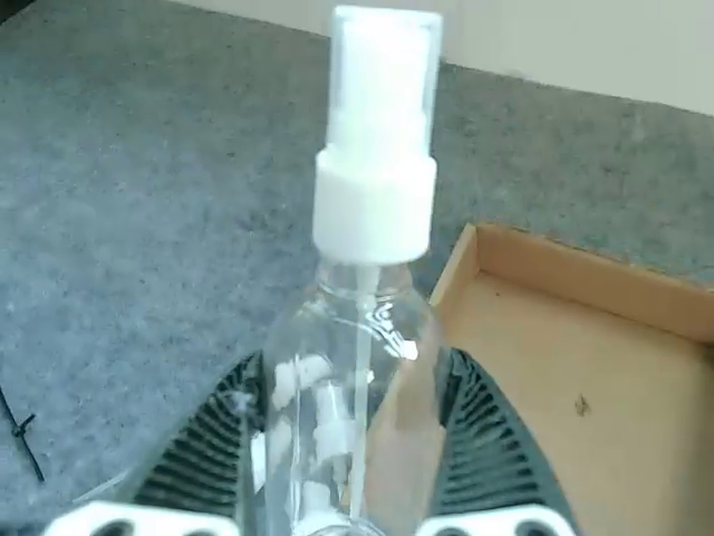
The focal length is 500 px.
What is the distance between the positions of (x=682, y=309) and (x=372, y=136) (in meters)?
0.228

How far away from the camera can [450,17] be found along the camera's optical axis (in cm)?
38.3

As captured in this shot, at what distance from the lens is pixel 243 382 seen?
10.8cm

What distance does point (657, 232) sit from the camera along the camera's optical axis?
0.988ft

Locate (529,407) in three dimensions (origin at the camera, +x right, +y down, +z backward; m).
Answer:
(0.080, 0.069, -0.253)

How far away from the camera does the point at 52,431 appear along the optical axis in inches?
10.80

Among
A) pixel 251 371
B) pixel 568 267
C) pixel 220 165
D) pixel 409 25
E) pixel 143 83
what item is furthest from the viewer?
pixel 143 83

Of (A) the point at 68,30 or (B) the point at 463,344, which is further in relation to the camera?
(A) the point at 68,30

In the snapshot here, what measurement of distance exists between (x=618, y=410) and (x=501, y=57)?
0.271 m

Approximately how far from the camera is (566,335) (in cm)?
27.0

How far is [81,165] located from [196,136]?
3.57 inches

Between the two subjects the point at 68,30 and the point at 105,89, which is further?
the point at 68,30

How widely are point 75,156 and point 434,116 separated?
283 millimetres

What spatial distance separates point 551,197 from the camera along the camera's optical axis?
1.063ft

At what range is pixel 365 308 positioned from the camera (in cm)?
10.0

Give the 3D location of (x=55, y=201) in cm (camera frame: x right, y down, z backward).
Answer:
(-23.2, -5.0, -37.2)

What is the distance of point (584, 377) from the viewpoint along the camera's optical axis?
0.257 m
